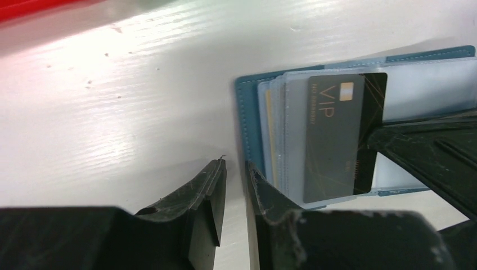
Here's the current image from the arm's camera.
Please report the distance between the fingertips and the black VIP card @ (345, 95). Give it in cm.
roughly 8.1 centimetres
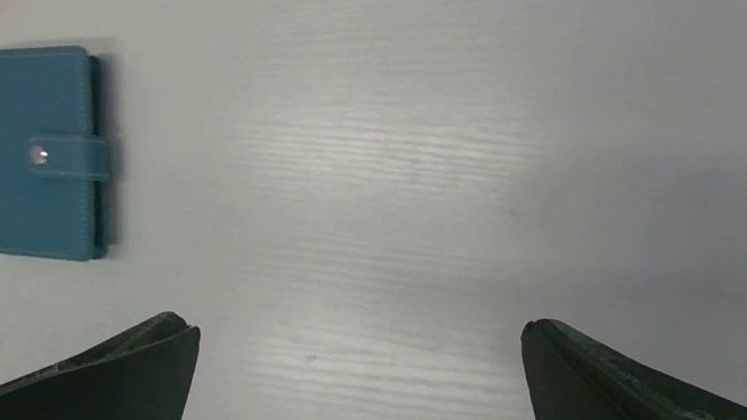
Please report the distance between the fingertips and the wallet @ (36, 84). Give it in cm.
roughly 23.0 centimetres
